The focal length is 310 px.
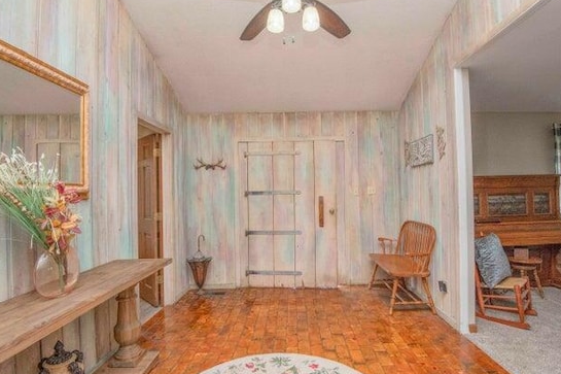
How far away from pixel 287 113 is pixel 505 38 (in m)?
2.46

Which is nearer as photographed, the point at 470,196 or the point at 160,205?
the point at 470,196

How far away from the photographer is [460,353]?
2213mm

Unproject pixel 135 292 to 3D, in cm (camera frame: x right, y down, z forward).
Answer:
(-110, 80, 241)

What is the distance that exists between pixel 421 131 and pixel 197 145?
279 centimetres

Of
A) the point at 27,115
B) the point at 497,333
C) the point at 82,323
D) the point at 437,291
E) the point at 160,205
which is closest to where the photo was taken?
the point at 27,115

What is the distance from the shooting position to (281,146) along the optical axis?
4.07 meters

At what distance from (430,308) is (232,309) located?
6.72 ft

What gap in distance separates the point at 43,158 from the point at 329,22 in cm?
190

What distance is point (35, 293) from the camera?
170 centimetres

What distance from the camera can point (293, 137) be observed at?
4.07 meters

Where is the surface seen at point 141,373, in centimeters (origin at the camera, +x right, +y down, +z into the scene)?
(-91, 122, 207)

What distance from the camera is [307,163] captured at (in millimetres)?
4037

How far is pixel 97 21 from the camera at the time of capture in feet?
7.63

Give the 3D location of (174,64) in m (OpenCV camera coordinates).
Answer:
(-1.10, -1.28, 3.31)

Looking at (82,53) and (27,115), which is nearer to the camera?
(27,115)

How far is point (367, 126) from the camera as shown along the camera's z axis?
13.3ft

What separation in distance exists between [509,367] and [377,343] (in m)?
0.88

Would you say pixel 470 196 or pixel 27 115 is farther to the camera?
pixel 470 196

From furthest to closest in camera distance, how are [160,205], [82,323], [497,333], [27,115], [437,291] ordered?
1. [160,205]
2. [437,291]
3. [497,333]
4. [82,323]
5. [27,115]

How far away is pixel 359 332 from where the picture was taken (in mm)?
2632

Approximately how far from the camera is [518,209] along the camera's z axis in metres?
3.73

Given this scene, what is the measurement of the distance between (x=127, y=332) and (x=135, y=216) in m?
0.97
